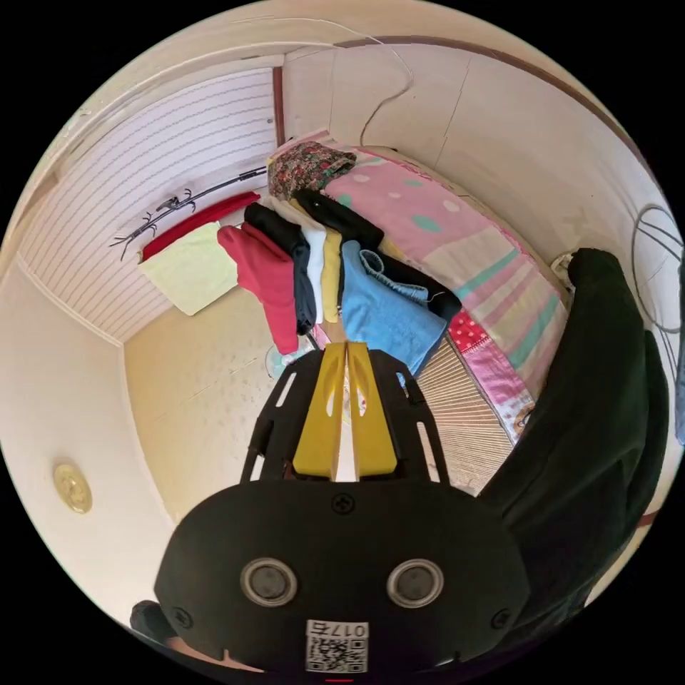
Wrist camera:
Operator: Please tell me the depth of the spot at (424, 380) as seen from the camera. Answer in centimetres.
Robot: Around 58.4 cm.
